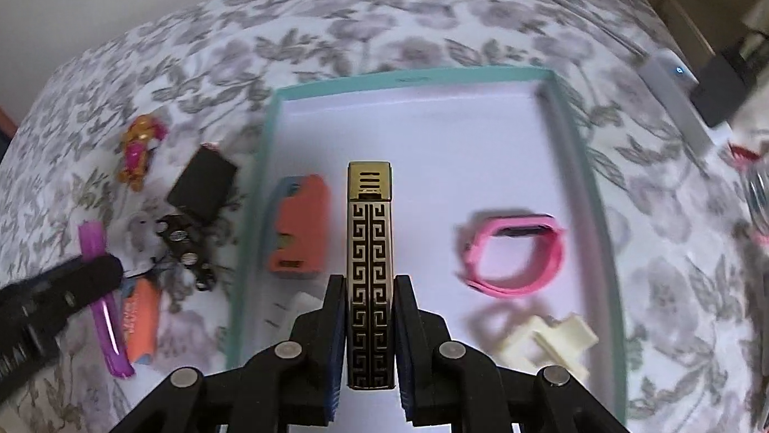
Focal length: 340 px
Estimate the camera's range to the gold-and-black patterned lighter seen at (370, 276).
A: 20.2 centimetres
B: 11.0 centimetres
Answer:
B
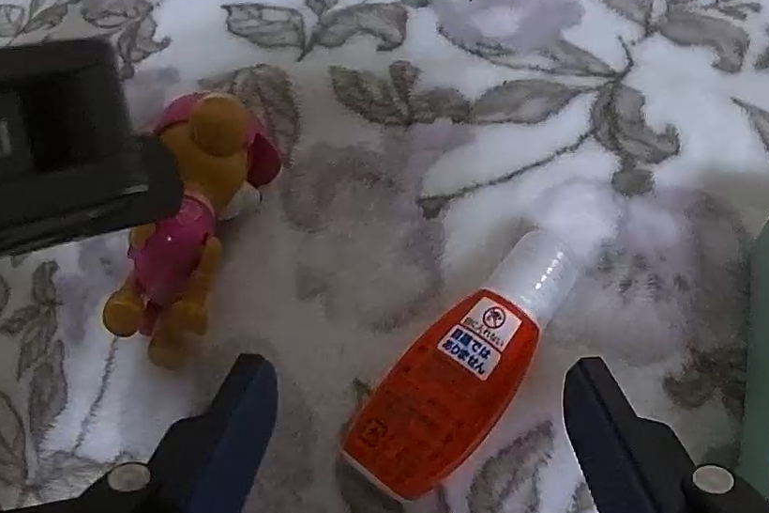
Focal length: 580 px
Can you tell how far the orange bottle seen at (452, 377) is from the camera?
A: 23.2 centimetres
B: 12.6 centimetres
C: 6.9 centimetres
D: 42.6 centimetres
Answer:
B
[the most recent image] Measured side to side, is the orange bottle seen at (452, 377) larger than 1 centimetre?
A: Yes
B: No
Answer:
A
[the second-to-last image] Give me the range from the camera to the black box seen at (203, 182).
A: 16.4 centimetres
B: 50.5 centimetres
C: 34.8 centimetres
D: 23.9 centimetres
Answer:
D
